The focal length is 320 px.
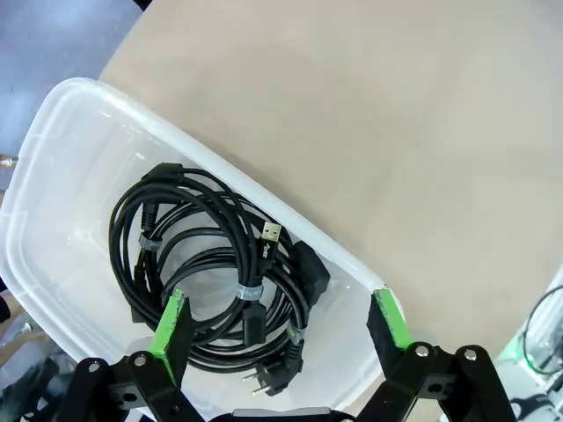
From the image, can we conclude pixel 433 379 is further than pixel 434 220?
No

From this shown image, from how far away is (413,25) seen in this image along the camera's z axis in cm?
27.4

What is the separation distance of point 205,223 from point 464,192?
0.882ft

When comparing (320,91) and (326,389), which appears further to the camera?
(326,389)

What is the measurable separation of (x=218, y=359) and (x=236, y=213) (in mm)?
156

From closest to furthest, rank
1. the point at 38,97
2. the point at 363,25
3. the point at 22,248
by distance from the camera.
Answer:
the point at 22,248
the point at 363,25
the point at 38,97

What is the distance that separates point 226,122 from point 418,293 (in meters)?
0.267

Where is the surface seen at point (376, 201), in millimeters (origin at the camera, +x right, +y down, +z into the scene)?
(94, -16, 304)

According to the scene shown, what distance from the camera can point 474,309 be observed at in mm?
315

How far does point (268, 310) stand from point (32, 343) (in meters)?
1.902

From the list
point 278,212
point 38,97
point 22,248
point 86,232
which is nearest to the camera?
point 278,212

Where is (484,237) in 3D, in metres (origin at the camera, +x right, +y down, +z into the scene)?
(0.226, 0.022, 0.302)

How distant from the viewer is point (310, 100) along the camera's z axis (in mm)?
293

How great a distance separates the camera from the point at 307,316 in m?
0.271

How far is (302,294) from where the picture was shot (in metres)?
0.266

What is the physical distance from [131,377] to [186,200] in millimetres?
182

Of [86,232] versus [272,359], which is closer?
[272,359]

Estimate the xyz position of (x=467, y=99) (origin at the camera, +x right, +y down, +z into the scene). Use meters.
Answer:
(0.199, -0.126, 0.282)

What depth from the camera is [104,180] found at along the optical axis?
0.998ft

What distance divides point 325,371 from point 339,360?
0.069 ft

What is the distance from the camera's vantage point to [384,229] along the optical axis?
1.009ft

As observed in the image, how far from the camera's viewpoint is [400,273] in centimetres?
31.3

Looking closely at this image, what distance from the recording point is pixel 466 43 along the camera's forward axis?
27.2 centimetres
